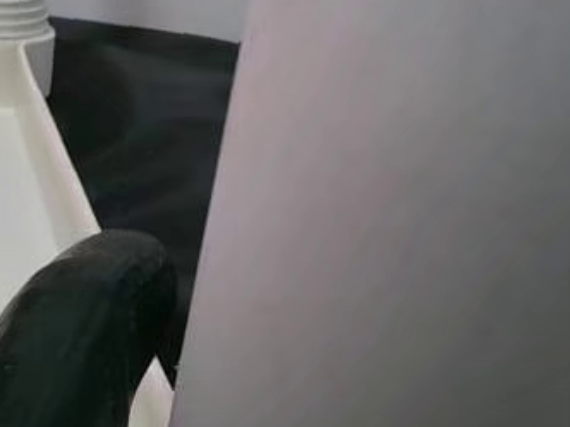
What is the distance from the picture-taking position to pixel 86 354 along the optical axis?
0.209 feet

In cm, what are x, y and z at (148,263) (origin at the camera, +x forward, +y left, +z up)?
(8.4, 1.7, -0.6)

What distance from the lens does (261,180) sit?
0.058 metres

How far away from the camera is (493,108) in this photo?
5.4cm

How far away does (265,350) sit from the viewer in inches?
2.28

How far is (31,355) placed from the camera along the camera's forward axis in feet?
0.202

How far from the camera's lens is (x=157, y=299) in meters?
0.084

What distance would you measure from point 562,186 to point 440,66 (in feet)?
0.045

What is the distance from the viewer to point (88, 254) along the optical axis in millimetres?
80

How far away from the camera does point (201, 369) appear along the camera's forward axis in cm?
6.3

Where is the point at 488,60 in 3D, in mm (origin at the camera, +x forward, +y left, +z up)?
(53, -15, 12)

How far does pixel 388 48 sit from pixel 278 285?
2.1cm

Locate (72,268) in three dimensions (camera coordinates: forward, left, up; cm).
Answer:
(7.5, 2.4, -0.6)

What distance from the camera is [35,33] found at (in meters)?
0.472
